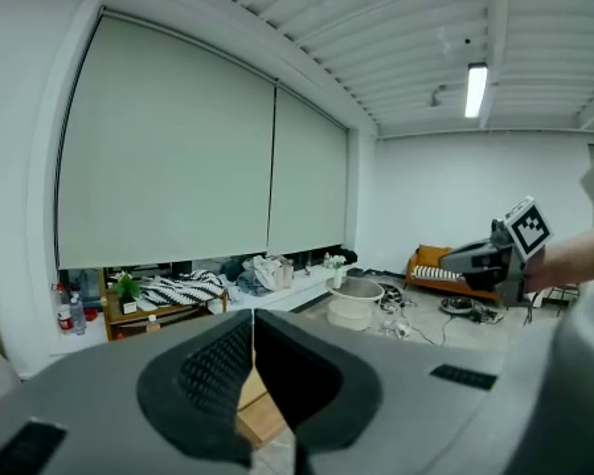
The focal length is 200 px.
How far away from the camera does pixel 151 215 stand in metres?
1.105

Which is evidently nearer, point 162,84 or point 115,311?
point 115,311

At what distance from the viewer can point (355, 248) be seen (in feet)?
10.966

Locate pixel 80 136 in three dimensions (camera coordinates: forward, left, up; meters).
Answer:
(0.650, 1.239, 0.571)

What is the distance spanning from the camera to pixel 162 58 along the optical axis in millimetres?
893

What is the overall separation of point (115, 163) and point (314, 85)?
2135mm

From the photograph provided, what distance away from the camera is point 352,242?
3344mm

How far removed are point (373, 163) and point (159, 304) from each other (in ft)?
13.021

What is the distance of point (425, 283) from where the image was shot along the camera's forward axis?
306.4 centimetres

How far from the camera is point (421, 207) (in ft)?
11.713

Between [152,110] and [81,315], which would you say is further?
[152,110]

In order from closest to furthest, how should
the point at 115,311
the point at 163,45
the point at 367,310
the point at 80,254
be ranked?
the point at 115,311 → the point at 80,254 → the point at 163,45 → the point at 367,310

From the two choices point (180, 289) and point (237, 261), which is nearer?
point (180, 289)

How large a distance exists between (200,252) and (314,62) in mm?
2361

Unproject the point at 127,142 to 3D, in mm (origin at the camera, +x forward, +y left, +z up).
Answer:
(887, 1046, 593)

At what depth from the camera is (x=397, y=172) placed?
146.41 inches

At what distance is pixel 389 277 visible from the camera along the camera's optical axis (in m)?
3.925

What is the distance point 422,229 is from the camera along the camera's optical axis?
359.6 cm

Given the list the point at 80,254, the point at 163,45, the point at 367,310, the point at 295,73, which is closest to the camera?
the point at 80,254

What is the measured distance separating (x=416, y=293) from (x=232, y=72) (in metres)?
3.844

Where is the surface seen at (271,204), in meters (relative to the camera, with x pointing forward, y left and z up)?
(1.993, 0.248, 0.333)

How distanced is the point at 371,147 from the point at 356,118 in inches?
31.76

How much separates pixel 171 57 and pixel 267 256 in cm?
198.1
